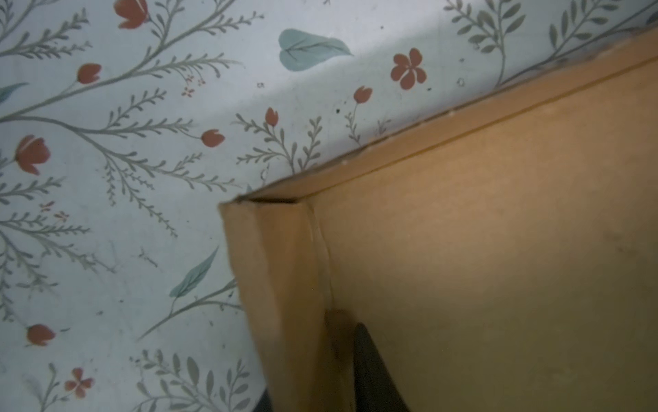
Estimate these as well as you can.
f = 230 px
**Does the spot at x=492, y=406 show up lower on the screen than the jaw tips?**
yes

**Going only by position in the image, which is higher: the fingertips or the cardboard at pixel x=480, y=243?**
the cardboard at pixel x=480, y=243

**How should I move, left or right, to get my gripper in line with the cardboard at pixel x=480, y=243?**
right

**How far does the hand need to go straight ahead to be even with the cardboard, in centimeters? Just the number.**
1.7

